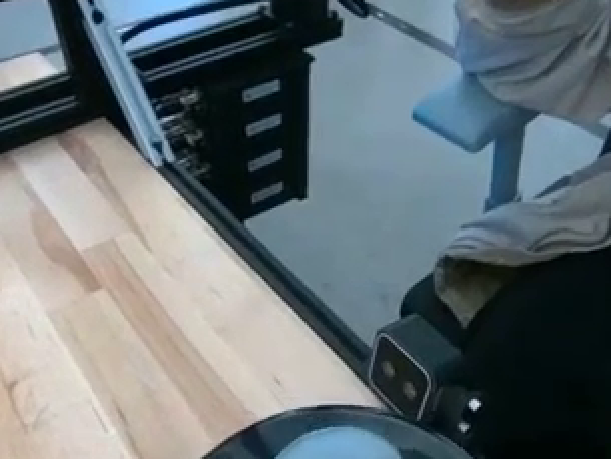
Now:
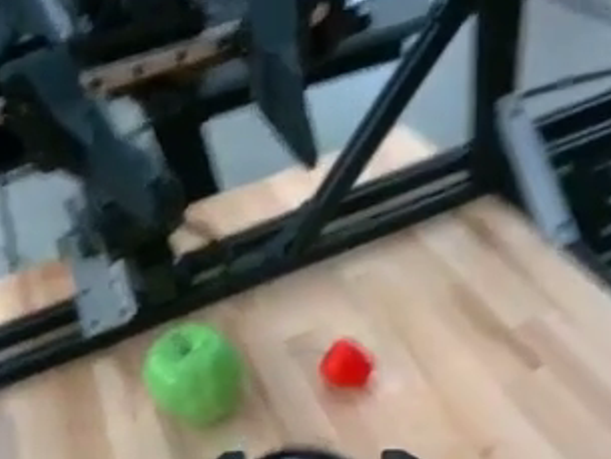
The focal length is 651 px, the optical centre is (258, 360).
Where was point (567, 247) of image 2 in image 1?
[162, 167]
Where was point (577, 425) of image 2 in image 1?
[119, 347]
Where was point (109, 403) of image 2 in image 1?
out of view
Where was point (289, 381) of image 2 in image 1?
out of view
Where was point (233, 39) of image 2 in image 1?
out of view
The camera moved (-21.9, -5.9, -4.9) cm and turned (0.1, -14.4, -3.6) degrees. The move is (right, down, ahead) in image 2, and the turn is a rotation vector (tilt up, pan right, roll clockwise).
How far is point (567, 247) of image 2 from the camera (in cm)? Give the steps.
Match in image 1: (162, 167)
Lens distortion: small
Without the rotation = (162, 167) rotated by (-0.1, 14.4, 3.6) degrees = (339, 168)
Parallax in x = 339 - 567 = -228 px
Pixels from centre = 339 - 258 = 81 px
Depth = (focal length × move right - pixels from centre × move ahead) / parallax = (651 × (-21.9) - 81 × (-4.9)) / (-228) = (-14256.9 - (-396.9)) / (-228) = -13860 / (-228) = 60.8 cm
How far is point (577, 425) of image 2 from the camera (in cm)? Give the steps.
Match in image 1: (119, 347)
Lens distortion: small
Without the rotation = (119, 347) rotated by (-0.1, 14.4, 3.6) degrees = (286, 345)
Parallax in x = 286 - 577 = -291 px
Pixels from centre = 286 - 258 = 28 px
Depth = (focal length × move right - pixels from centre × move ahead) / parallax = (651 × (-21.9) - 28 × (-4.9)) / (-291) = (-14256.9 - (-137.2)) / (-291) = -14119.7 / (-291) = 48.5 cm
